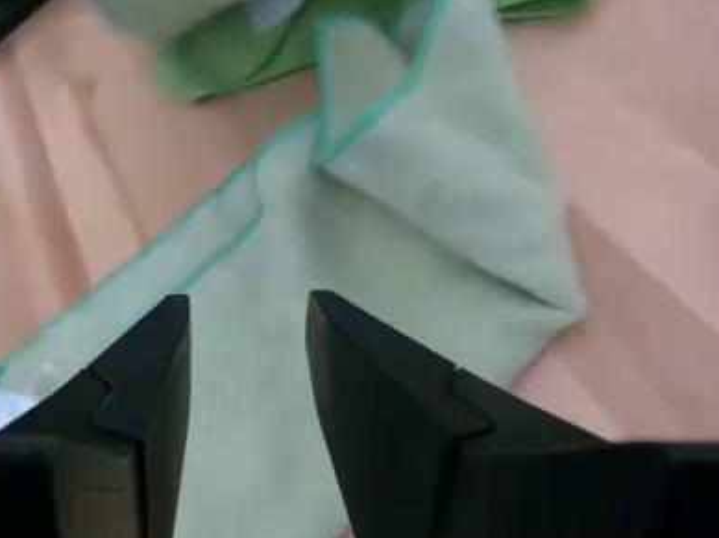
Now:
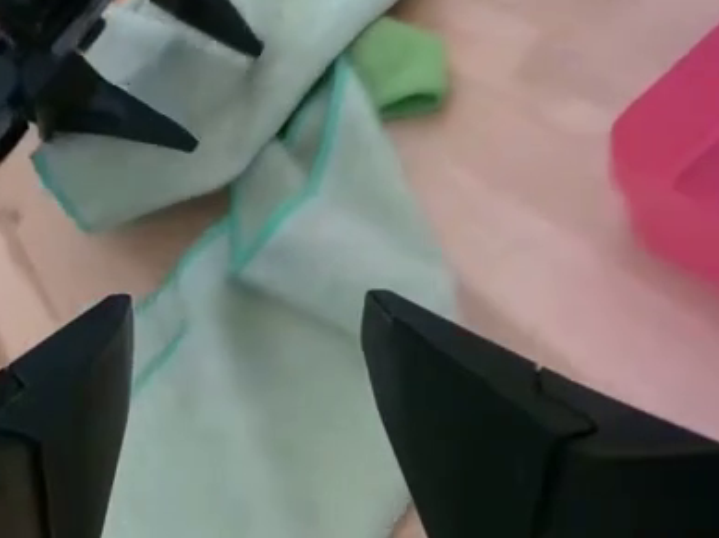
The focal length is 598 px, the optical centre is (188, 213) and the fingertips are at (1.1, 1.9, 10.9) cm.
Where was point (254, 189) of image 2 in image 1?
[349, 78]
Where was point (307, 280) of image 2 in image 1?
[399, 181]
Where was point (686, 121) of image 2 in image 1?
out of view
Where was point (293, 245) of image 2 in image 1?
[386, 144]
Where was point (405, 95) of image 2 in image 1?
out of view
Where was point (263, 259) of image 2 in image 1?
[351, 156]
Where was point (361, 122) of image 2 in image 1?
[474, 21]
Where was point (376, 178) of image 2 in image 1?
[485, 87]
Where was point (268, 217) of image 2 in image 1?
[362, 111]
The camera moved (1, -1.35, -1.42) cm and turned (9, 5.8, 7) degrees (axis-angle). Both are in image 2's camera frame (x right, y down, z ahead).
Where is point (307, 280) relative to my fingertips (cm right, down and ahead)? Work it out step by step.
Match in image 1: (399, 181)
Lens distortion: small
Without the rotation = (399, 181) rotated by (-9, -5.8, -7) degrees = (334, 253)
Disparity in x = 334 - 307 = 27 px
Pixels from centre = 334 - 188 = 146 px
Depth = (focal length · move right - pixels from centre · move ahead) / disparity = (598 · 1 - 146 · (-1.42)) / 27 = (598 - (-207.32)) / 27 = 805.32 / 27 = 29.8 cm
Right of the camera = (x - centre x) · depth / focal length = (307 - 188) · 29.8 / 598 = 5.9 cm
Down from the camera = (y - centre y) · depth / focal length = (280 - 213) · 29.8 / 598 = 3.3 cm
Offset = (right, down, depth) - fingertips = (5.9, 3.3, 29.8) - (1.1, 1.9, 10.9) = (4.8, 1.4, 18.9) cm
Would closing now pinch that exact spot? no
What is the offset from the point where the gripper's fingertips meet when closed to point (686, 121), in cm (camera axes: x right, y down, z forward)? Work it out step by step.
Match in image 1: out of view, so can't triangulate
Depth by eye ≈ 23.5 cm
Right of the camera ≈ 19.8 cm
Down from the camera ≈ -3.7 cm
Offset = (right, down, depth) - fingertips = (19.8, -3.7, 23.5) - (1.1, 1.9, 10.9) = (18.7, -5.6, 12.6) cm
Would closing now pinch that exact spot? no
